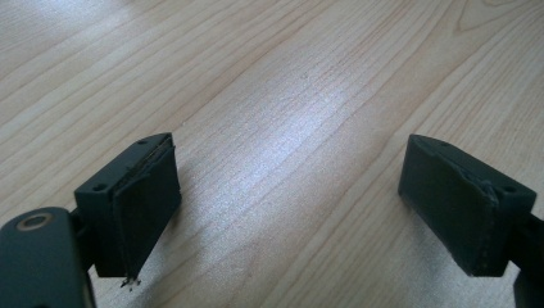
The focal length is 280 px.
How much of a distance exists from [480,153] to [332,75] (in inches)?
2.68

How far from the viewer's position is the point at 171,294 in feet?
0.288

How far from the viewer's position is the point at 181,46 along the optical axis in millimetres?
131

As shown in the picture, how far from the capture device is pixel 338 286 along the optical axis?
9.0 centimetres

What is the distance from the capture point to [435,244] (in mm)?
96

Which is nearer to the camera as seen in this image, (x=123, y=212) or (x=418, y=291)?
(x=123, y=212)

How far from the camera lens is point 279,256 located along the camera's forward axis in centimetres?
9.3

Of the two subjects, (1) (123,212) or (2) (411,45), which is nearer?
(1) (123,212)

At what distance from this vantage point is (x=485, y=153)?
111 millimetres

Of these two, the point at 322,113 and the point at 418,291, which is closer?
the point at 418,291

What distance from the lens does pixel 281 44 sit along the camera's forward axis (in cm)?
13.3

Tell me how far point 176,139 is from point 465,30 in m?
0.150

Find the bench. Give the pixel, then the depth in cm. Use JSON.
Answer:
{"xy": [289, 96], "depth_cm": 12.0}

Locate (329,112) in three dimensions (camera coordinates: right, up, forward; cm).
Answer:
(2.4, 1.8, 11.7)

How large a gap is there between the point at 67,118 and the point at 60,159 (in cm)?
1.9

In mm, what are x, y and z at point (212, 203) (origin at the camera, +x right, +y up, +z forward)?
(-22, -18, 100)

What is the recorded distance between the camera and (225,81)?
0.403 feet
